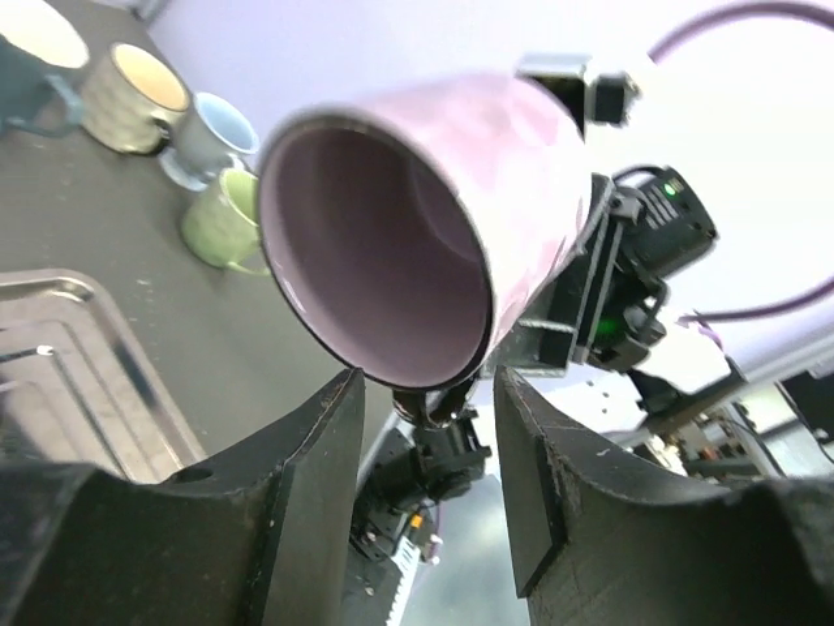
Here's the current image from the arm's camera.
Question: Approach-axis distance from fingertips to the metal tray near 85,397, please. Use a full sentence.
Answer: Depth-wise, along the approach, the metal tray near 85,397 lies in front of the fingers by 12.4 centimeters.

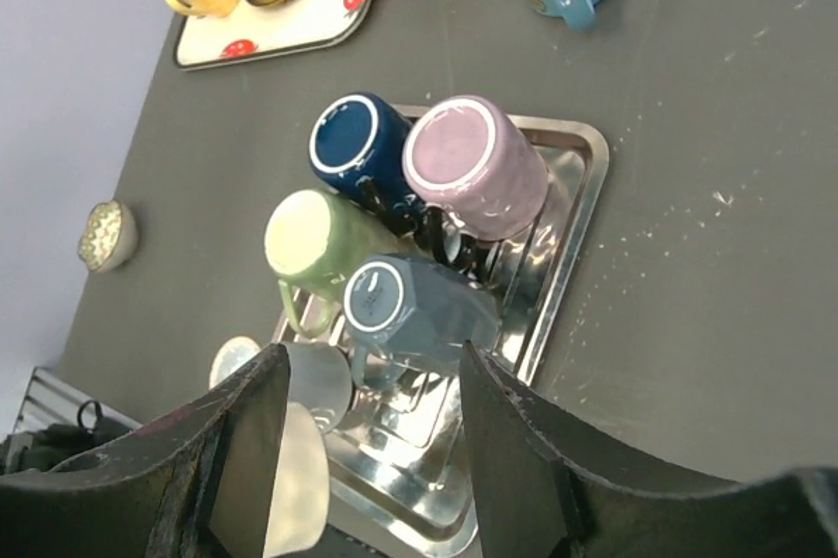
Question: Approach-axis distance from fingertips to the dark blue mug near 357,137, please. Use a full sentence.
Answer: Depth-wise, along the approach, the dark blue mug near 357,137 lies in front of the fingers by 29.5 centimeters.

